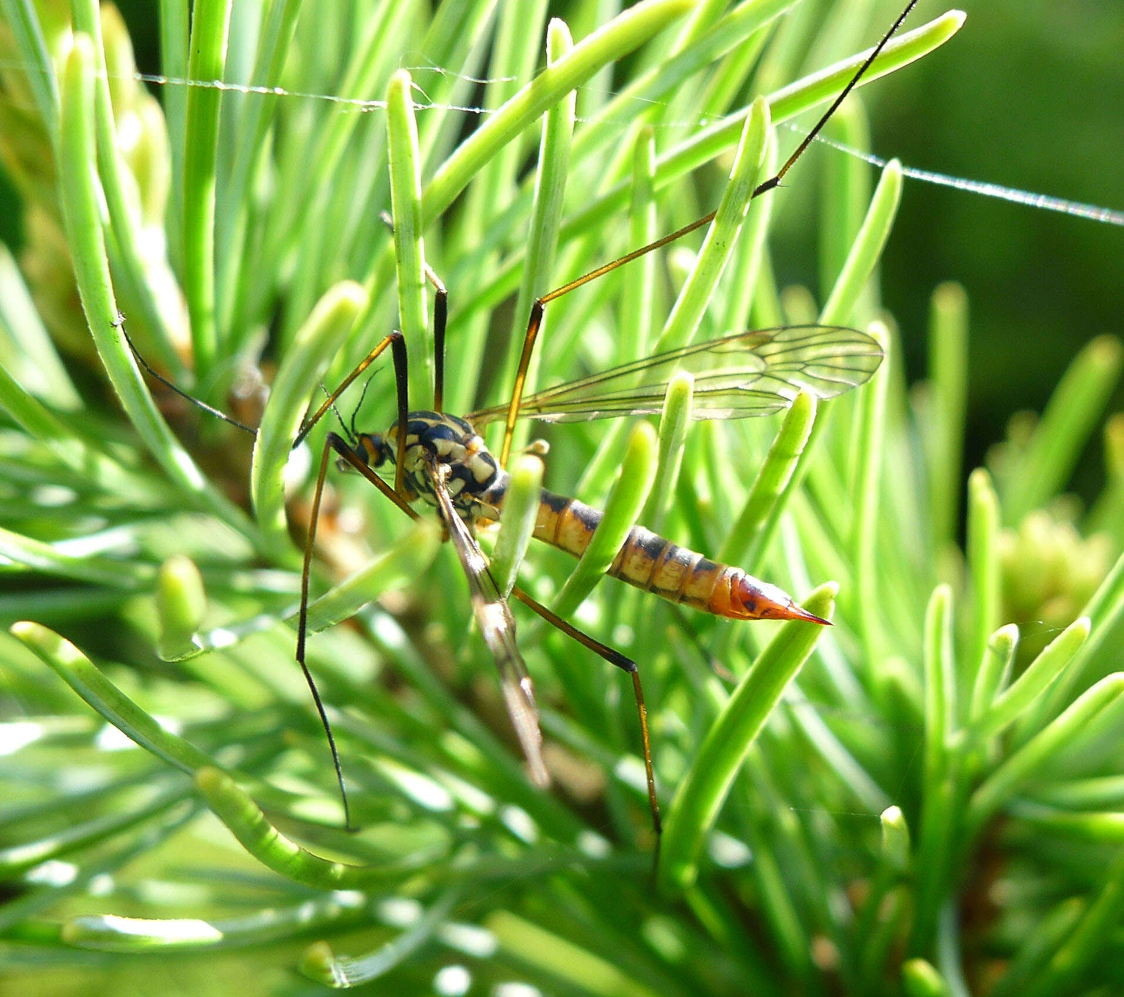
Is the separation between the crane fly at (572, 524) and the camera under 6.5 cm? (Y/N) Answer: Y
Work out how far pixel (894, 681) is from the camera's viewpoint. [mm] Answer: 49 mm
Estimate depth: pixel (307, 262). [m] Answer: 0.050 m
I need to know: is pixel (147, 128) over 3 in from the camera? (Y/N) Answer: N
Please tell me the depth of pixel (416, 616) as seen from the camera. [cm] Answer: 5.8 cm
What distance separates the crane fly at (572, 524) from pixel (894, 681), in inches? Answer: 0.5 in
